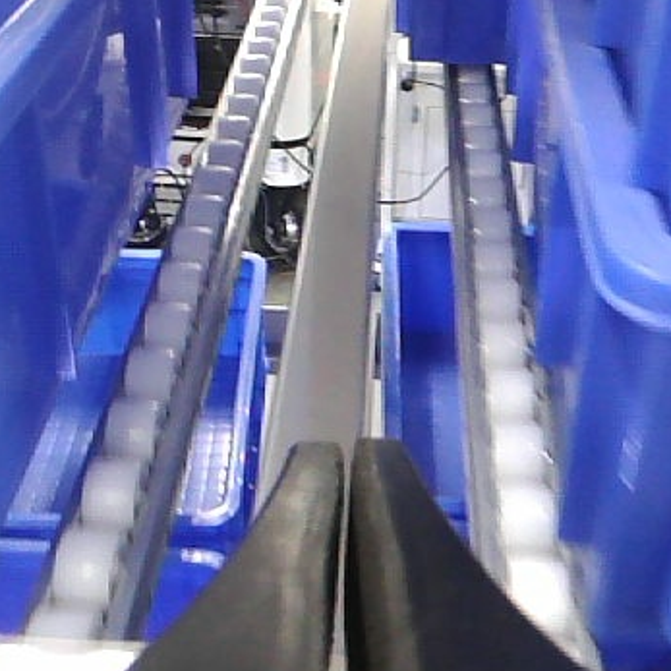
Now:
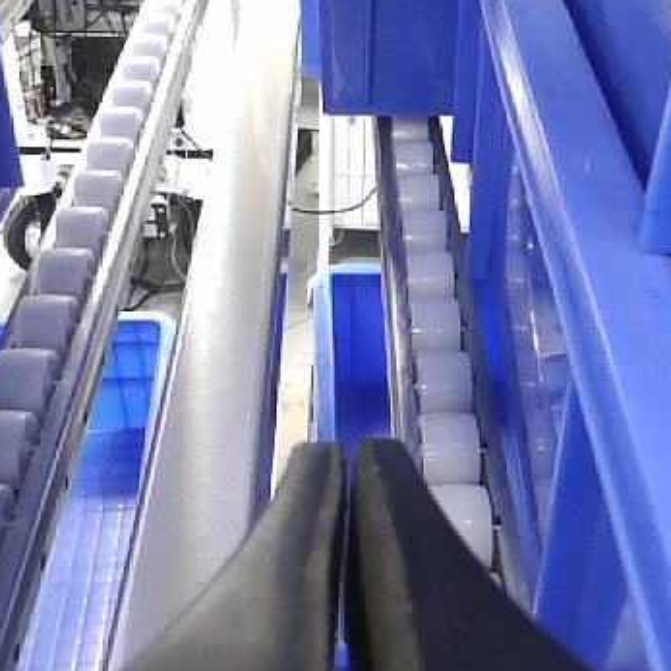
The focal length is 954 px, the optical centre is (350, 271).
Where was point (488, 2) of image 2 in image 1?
out of view
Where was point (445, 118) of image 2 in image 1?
[500, 68]
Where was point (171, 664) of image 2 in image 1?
on the gripper
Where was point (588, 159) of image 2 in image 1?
[573, 16]
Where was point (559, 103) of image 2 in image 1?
out of view
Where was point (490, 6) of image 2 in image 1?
out of view
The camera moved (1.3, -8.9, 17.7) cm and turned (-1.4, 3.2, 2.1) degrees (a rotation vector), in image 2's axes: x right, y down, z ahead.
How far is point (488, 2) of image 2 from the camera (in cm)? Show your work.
In image 1: out of view, so can't triangulate
Depth ≈ 28.4 cm
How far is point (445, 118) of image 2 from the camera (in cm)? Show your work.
In image 1: (500, 68)
Lens distortion: small
Without the rotation = (500, 68) rotated by (1.4, -3.2, -2.1) degrees = (439, 41)
Parallax in y = 41 - 118 = -77 px
Pixels from centre = 41 - 271 = -230 px
Depth = (focal length · move down - pixels from centre · move ahead) / parallax = (954 · (-8.9) - (-230) · 17.7) / (-77) = (-8490.6 - (-4071)) / (-77) = -4419.6 / (-77) = 57.4 cm
